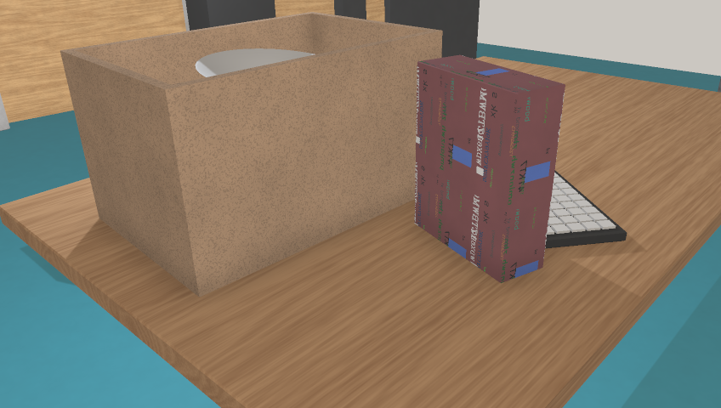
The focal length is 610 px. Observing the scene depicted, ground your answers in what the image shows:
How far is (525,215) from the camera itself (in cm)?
62.3

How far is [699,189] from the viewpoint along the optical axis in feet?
2.77

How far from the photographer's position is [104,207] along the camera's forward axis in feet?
2.55

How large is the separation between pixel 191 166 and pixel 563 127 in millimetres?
744

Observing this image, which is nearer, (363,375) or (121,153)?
(363,375)

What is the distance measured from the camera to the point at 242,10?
2.04 metres

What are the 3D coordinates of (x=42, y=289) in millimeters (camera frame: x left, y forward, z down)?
(1085, 2081, 292)

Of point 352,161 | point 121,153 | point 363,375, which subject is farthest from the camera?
point 352,161

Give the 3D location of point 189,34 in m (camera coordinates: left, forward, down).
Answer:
(0.226, 0.802, -0.223)

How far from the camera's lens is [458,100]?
0.63m

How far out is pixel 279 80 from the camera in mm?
621

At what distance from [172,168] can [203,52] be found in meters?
0.30

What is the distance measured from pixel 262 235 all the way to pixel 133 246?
0.592 feet

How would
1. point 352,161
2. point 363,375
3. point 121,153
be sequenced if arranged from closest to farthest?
point 363,375
point 121,153
point 352,161

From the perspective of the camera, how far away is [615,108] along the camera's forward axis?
3.905 feet

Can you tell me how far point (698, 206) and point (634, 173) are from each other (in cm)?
12.0

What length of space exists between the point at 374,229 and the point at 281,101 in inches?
8.42

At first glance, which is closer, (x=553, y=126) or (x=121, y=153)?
(x=553, y=126)

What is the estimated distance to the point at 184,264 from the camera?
0.64 m

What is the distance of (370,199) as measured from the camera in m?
0.77

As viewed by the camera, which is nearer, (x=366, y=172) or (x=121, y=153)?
(x=121, y=153)

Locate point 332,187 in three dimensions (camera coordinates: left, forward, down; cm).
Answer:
(3.3, 72.1, -2.0)
